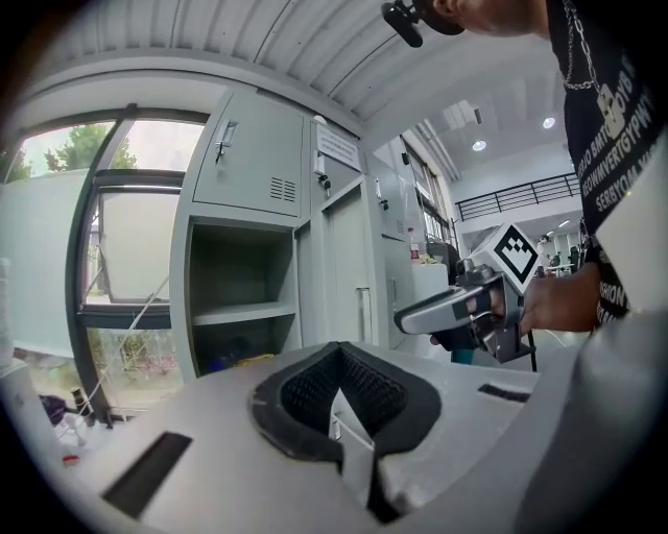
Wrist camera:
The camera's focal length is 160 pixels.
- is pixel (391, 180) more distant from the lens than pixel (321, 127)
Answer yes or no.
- yes
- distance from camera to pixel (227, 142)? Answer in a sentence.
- Relative to the camera, pixel (227, 142) sits at a depth of 29.6 centimeters.
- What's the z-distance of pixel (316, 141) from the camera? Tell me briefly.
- From the lens, pixel (316, 141) is about 47.9 centimeters away.
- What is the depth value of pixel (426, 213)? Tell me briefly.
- The depth of pixel (426, 213) is 331.9 centimeters.
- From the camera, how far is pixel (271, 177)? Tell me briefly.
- By my estimate, pixel (271, 177) is 37.0 centimeters from the camera.
